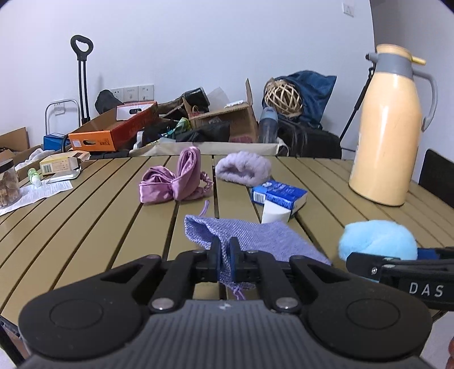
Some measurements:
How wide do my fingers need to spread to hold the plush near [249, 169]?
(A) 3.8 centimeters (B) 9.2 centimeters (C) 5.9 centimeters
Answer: (C)
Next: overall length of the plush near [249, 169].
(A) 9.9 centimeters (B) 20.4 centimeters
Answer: (A)
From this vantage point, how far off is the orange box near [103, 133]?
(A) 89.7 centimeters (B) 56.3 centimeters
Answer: (B)
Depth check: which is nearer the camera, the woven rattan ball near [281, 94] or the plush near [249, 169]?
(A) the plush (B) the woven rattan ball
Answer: (A)
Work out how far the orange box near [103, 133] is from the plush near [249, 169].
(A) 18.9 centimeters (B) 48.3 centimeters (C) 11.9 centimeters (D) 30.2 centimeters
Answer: (B)
